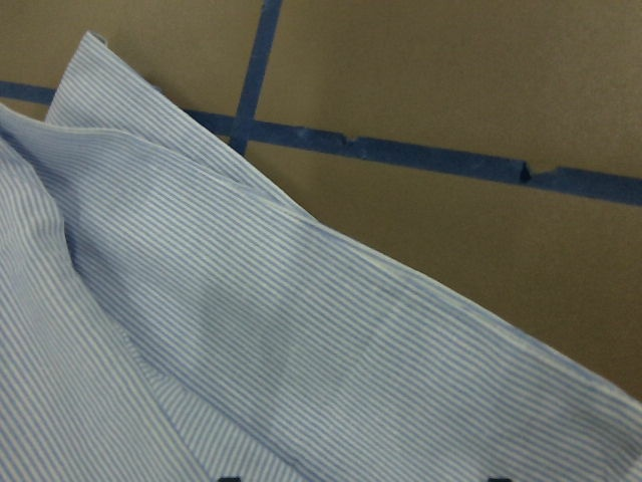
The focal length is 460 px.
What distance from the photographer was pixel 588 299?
0.532 ft

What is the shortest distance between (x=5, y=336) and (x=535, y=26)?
9.27 inches

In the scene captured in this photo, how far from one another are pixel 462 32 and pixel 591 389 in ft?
0.458

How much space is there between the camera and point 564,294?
165 millimetres

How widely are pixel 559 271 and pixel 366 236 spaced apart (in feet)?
0.236

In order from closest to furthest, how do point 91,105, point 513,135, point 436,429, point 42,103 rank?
point 436,429 → point 513,135 → point 91,105 → point 42,103

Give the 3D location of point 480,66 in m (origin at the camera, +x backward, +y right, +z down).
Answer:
(-0.184, 0.063, -0.068)

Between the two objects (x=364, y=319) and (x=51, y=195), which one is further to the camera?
(x=51, y=195)

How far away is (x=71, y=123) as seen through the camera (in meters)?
0.227

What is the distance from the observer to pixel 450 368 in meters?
0.152

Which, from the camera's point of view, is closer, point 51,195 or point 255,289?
point 255,289

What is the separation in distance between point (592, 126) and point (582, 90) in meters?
0.014

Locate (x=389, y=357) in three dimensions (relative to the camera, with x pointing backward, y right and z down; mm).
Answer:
(-161, 23, 41)

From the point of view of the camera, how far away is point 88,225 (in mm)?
213

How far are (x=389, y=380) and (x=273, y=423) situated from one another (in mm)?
50

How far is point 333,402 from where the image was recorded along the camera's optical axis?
0.172 meters

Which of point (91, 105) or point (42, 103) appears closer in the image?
point (91, 105)

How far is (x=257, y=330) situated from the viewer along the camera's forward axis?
18.2 centimetres

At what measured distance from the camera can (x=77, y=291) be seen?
18.9 centimetres

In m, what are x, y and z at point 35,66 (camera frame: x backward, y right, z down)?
(-0.263, -0.163, -0.098)

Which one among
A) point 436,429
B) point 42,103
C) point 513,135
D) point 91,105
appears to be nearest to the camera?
point 436,429

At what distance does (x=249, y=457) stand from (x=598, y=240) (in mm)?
149

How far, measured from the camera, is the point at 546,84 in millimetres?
175
